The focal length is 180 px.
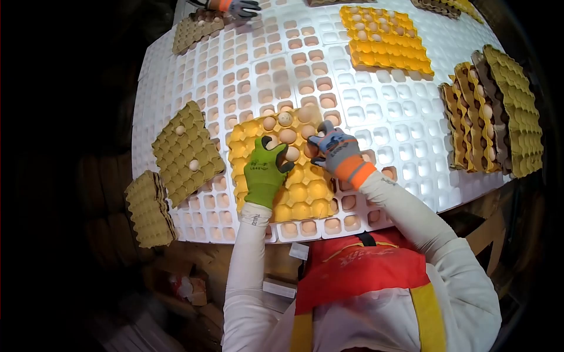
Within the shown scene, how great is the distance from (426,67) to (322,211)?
59.3cm

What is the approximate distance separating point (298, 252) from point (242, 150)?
107.1 cm

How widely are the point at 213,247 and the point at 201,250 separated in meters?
0.153

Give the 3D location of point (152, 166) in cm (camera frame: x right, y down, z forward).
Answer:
(-59.0, -2.0, 65.8)

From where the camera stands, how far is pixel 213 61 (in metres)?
0.582

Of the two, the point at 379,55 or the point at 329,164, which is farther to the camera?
the point at 379,55

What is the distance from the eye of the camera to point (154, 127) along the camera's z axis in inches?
25.80

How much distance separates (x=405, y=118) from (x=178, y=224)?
89.2 cm

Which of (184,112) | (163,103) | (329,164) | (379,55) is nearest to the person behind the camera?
(329,164)

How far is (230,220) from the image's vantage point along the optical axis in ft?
1.885

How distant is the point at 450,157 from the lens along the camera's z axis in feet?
1.257

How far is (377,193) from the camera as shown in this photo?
29.8cm

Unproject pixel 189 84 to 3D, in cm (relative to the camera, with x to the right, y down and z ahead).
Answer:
(-38.7, -35.5, 61.0)

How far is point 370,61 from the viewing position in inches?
16.54

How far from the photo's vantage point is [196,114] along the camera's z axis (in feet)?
1.811

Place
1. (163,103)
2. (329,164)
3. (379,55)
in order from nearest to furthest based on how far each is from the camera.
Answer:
(329,164), (379,55), (163,103)

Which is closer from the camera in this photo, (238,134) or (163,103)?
(238,134)

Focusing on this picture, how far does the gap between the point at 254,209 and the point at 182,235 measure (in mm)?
471

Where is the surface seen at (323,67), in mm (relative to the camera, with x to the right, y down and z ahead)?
(134, -345, 520)

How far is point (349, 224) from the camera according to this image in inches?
19.80

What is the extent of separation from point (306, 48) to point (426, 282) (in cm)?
65.7

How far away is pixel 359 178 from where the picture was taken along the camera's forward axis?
1.026 ft
